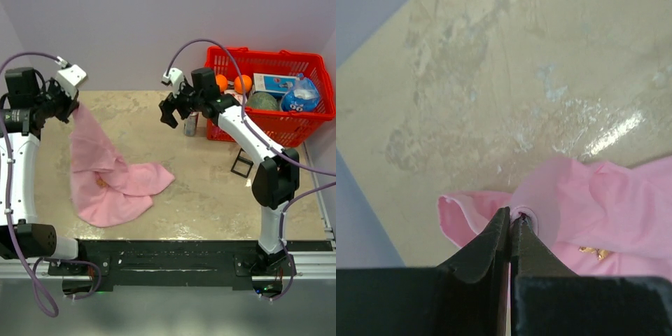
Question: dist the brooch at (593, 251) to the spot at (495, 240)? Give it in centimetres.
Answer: 29.5

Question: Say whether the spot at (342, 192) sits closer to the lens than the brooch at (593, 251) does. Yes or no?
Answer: no

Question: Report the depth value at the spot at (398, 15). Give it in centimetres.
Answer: 46.8

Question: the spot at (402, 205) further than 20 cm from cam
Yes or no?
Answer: yes

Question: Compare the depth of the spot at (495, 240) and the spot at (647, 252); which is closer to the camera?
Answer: spot at (495, 240)

